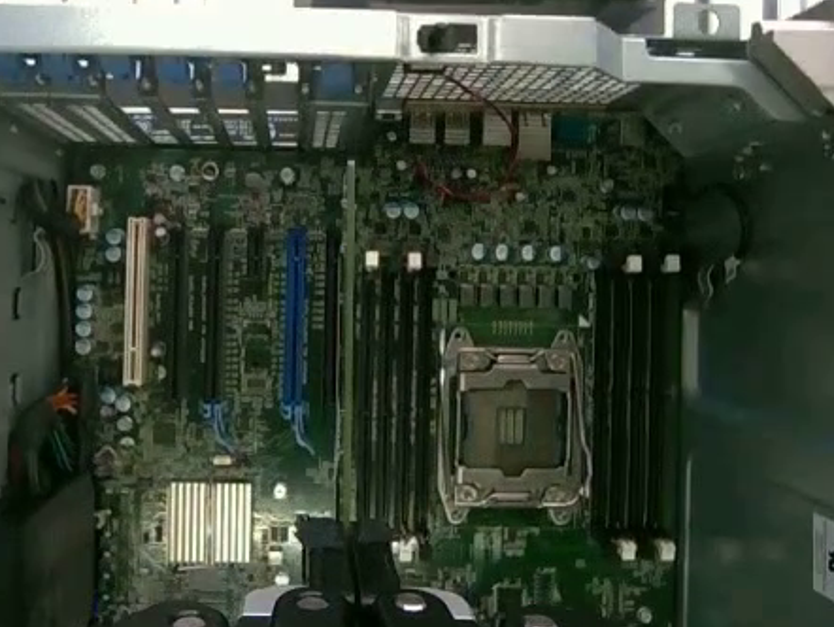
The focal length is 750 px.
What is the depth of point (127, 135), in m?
0.364
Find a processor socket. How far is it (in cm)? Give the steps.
Location: (512, 427)
Edge pixels: (510, 348), (516, 506)
Apparent span = sqrt((516 - 510)^2 + (506 - 348)^2) = 158 px
True span ≈ 8.3 cm
Distance from the camera = focal length * true span / apparent span = 750 * 8.3 / 158 = 39.4 cm
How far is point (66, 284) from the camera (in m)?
0.385
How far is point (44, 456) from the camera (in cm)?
35.5
